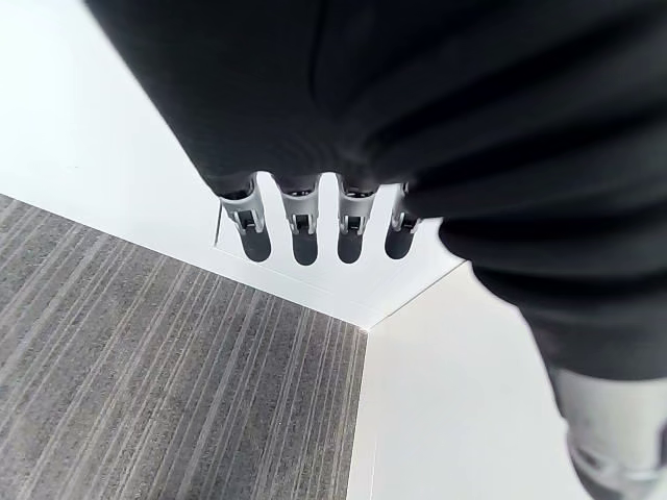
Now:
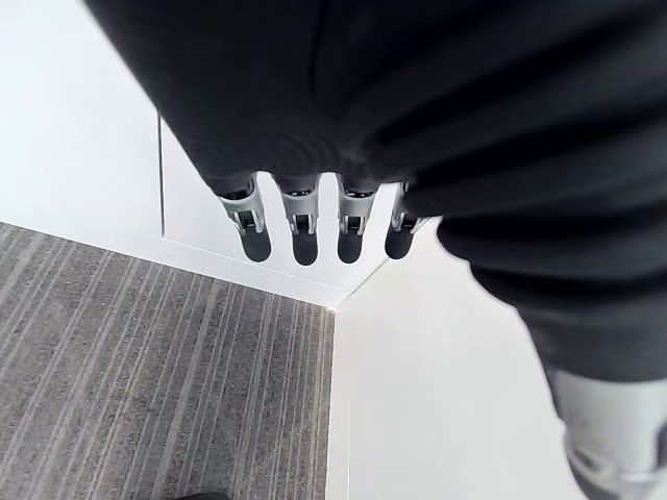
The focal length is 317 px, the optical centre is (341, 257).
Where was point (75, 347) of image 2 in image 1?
[124, 342]
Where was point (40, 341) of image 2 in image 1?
[94, 333]
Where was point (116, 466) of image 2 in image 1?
[148, 461]
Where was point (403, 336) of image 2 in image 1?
[438, 367]
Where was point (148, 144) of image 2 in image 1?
hidden
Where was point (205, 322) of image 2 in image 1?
[243, 330]
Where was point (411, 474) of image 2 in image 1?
out of view
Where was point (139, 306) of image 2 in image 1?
[185, 309]
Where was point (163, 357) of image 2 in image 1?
[201, 361]
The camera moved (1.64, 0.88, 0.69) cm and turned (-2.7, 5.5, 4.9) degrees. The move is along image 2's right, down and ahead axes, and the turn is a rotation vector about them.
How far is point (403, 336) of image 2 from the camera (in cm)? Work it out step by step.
Match in image 1: (438, 367)
Lens distortion: small
With the camera's turn undone = (438, 367) rotated by (2.7, -5.5, -4.9) degrees = (412, 341)
Shift in x = 412 - 403 = 9 px, too small to triangulate
Estimated depth ≈ 49.1 cm
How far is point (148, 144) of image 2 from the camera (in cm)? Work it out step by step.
Match in image 1: hidden, so can't triangulate
Estimated depth ≈ 41.4 cm
